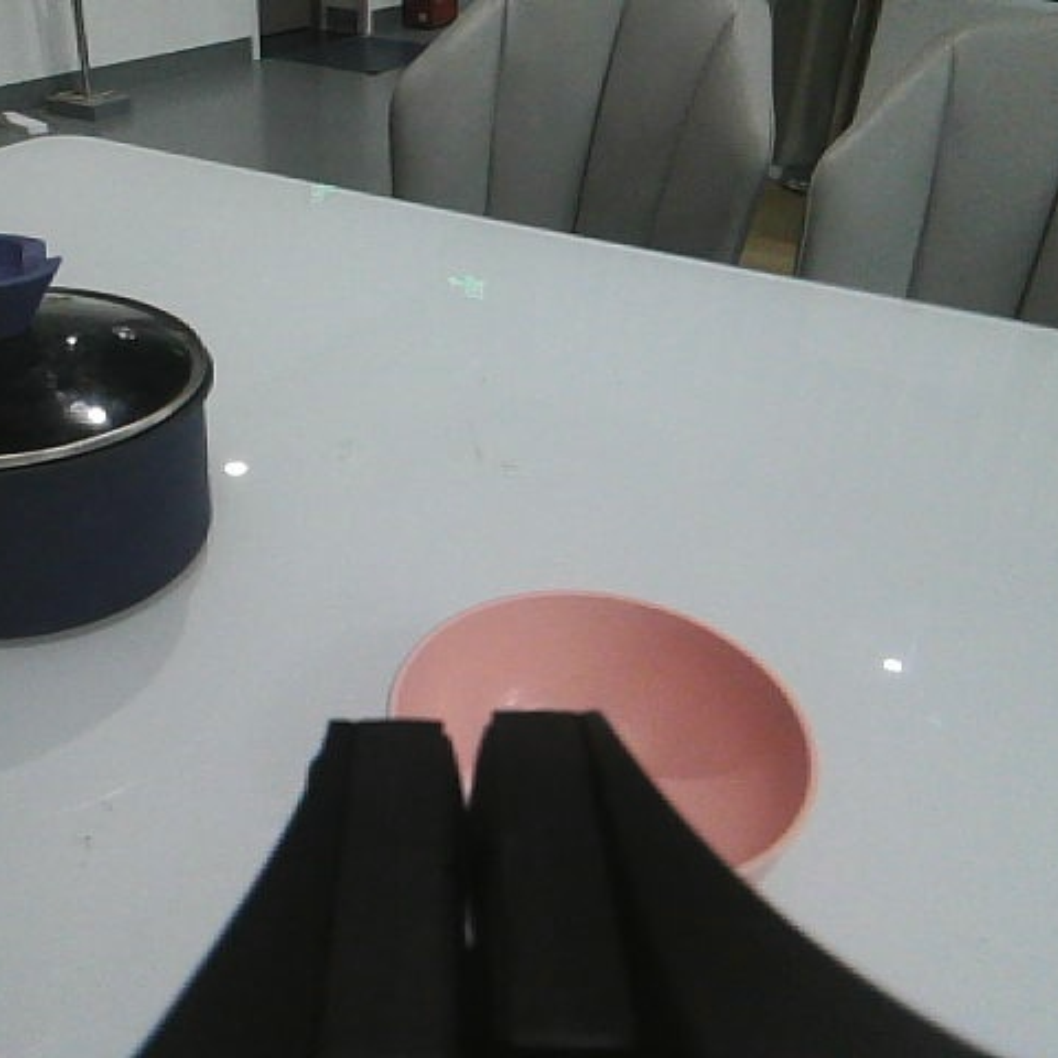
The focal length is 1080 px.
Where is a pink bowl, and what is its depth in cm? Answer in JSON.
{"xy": [719, 737], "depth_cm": 38.5}
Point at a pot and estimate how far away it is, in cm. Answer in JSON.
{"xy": [3, 486], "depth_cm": 40.8}
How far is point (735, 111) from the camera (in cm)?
123.8
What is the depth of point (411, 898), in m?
0.082
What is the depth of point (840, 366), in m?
0.736
